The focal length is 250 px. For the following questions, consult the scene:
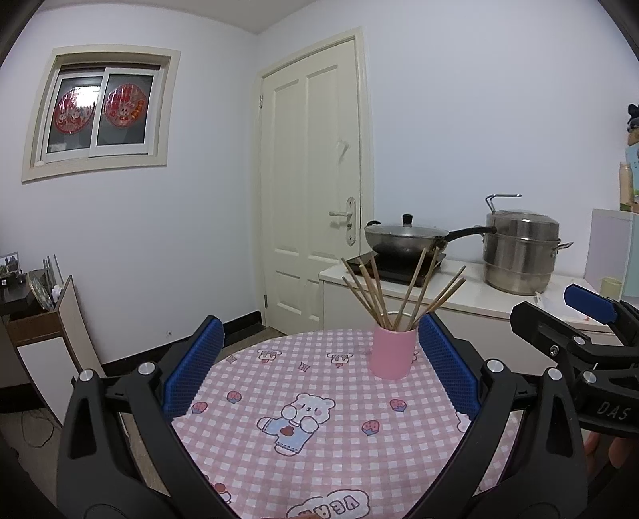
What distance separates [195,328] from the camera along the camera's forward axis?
1534mm

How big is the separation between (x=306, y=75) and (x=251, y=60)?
27.10 inches

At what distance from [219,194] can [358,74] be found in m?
1.17

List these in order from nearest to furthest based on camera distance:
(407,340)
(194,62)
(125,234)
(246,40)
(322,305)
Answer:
(407,340) → (322,305) → (125,234) → (194,62) → (246,40)

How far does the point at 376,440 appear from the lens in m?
0.26

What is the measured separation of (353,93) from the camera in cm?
115.1

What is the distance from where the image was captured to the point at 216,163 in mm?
1536

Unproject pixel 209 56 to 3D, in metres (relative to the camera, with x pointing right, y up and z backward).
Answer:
(-0.832, 1.405, -1.281)

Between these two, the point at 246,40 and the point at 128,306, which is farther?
the point at 246,40

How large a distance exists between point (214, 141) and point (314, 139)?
2.350 feet

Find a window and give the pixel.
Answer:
(100, 110)

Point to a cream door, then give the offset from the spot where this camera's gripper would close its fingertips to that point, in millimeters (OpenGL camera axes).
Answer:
(314, 192), offset (-44, 353, -1296)

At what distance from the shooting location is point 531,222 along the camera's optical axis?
512mm

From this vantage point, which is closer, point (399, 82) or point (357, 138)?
point (399, 82)

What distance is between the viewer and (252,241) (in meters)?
1.84

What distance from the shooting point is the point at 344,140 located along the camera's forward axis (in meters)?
1.24

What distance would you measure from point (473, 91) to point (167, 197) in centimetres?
174.7

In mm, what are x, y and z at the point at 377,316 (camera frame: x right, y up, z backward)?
(93, -117, -394)

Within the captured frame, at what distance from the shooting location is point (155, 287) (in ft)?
4.24
